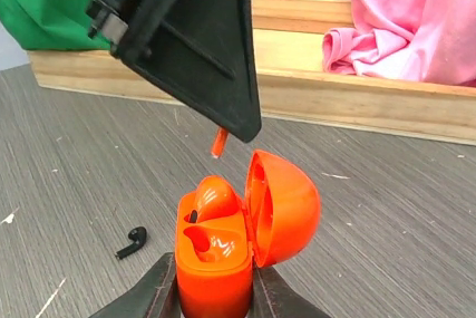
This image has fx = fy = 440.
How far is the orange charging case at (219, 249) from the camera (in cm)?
11.6
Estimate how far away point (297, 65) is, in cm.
54.9
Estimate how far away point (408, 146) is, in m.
0.422
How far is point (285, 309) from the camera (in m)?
0.095
